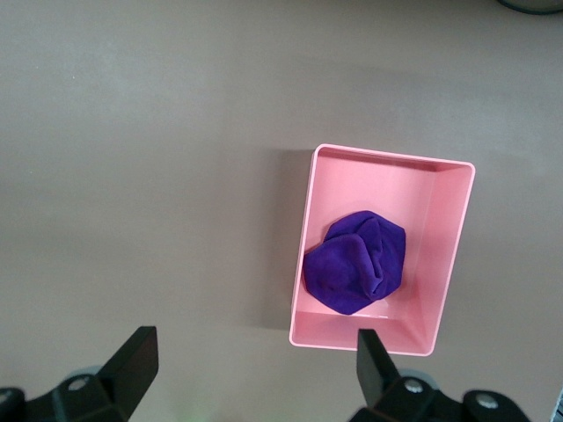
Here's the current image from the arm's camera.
In this image, the depth of the spot at pixel column 56, row 409 is roughly 3.8 inches.
The cloth at column 357, row 262 lies at roughly 22.9 inches from the camera.
Of the two, the tray at column 374, row 185 and the spot at pixel column 84, row 382, the farther is the tray at column 374, row 185.
Judging by eye, the spot at pixel column 150, row 82 is 21.5 inches from the camera.
The distance from the camera to the spot at pixel column 290, row 209 is 23.6 inches.
Judging by eye, the spot at pixel column 215, row 283 is 24.4 inches from the camera.
